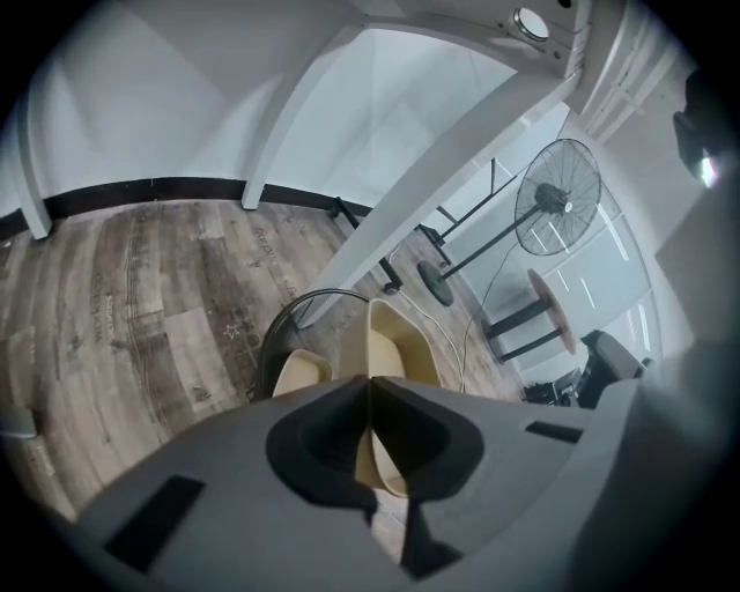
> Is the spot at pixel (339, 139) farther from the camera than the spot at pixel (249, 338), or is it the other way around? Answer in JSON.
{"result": "spot at pixel (339, 139)"}
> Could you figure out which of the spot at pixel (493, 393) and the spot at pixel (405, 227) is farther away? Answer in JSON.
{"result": "spot at pixel (493, 393)"}
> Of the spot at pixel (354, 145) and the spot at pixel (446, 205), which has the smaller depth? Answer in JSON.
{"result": "spot at pixel (354, 145)"}
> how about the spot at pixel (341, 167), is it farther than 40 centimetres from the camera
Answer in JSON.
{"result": true}
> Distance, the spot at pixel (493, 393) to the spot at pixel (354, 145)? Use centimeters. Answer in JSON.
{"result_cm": 176.1}
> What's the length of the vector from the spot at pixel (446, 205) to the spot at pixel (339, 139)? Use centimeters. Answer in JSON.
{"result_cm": 168.5}
